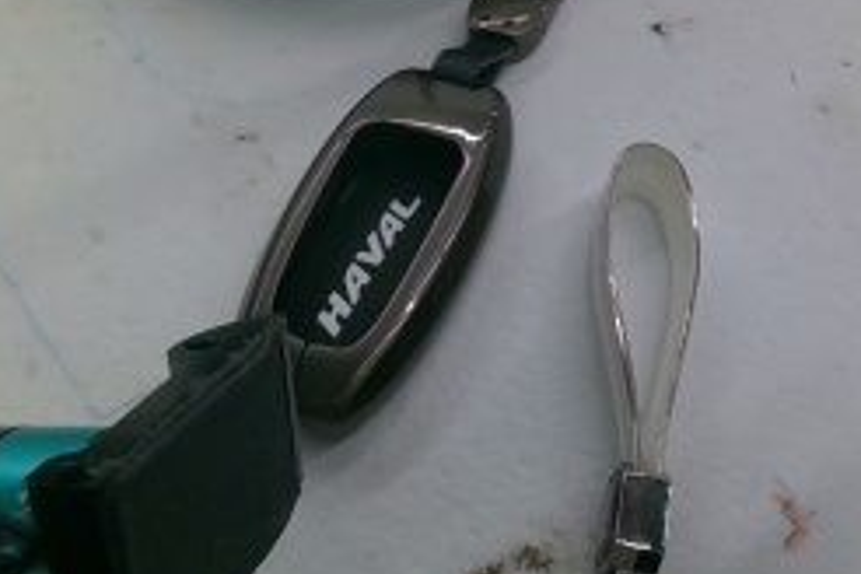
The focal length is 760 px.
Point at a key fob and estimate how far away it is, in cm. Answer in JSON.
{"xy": [386, 218], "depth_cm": 16.2}
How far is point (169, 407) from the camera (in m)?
0.073
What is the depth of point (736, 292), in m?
0.167
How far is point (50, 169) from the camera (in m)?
0.179
